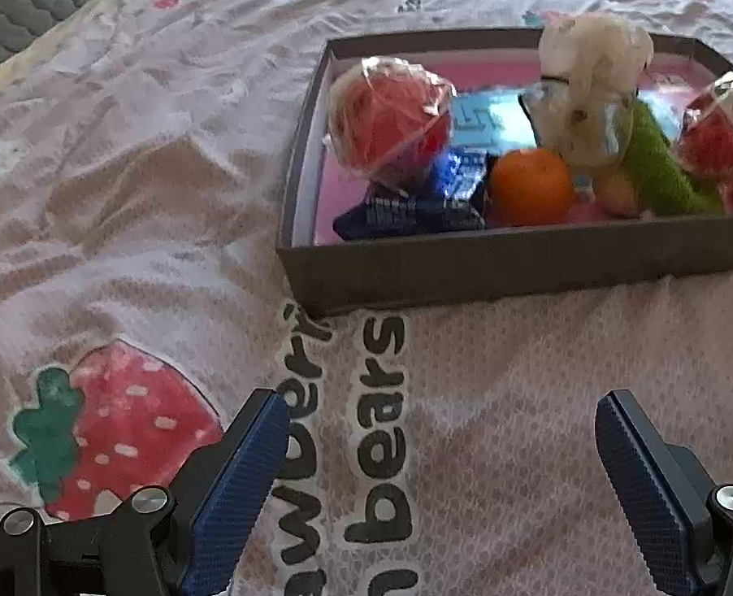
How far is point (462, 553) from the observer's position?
14.1 cm

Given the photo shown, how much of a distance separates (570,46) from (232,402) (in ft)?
0.69

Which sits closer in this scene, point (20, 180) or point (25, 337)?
point (25, 337)

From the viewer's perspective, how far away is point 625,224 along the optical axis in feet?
0.57

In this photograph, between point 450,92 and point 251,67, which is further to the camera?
point 251,67

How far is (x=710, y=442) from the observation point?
5.56 inches

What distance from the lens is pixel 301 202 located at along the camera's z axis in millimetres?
227

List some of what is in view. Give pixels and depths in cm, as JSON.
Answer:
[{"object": "shallow grey tray", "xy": [568, 260], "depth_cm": 18.6}, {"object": "white plush toy", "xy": [589, 77], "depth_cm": 19.6}, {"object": "orange", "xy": [528, 186], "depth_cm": 20.3}, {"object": "blue packet", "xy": [411, 207], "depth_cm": 20.0}]

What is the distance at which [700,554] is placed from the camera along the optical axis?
58 millimetres

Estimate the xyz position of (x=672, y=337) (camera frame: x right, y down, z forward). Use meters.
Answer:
(0.119, 0.017, 0.171)

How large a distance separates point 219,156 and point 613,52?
0.735 ft

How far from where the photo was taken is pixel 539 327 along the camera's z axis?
0.19m

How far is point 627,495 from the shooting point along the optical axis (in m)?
0.09

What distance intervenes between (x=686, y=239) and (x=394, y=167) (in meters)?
0.12

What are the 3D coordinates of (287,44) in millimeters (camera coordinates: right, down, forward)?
(-73, -211, 383)

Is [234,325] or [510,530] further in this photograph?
[234,325]

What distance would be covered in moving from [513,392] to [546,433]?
0.063 ft

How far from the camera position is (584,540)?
0.445 ft
